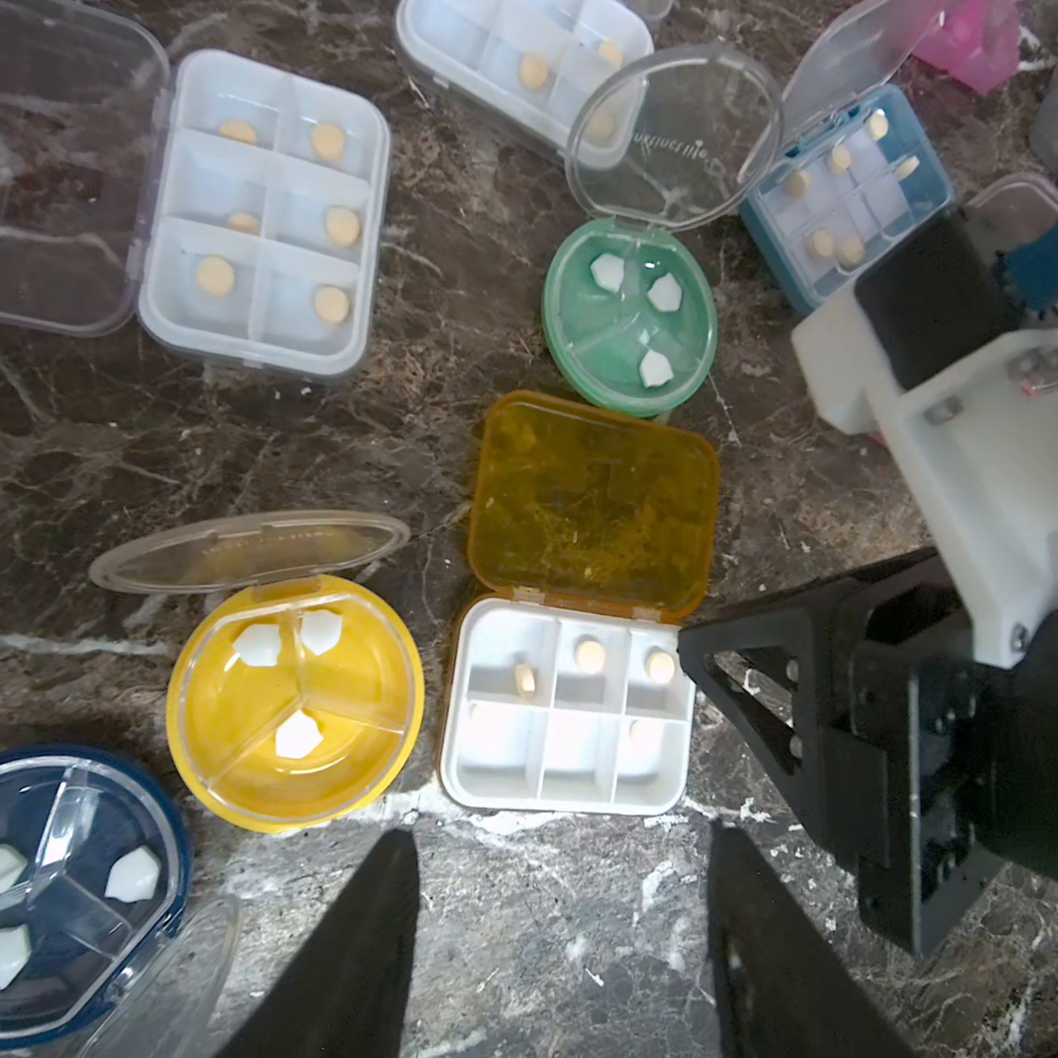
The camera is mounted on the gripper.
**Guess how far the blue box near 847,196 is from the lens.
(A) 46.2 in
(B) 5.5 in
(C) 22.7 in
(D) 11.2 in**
D

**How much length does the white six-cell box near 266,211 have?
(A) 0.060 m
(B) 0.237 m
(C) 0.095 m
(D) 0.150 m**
C

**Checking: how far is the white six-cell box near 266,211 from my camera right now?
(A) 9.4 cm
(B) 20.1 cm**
B

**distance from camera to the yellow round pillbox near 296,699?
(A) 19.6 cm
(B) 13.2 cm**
A

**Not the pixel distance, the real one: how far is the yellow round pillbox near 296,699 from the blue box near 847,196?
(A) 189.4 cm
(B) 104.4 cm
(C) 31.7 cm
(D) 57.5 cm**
C

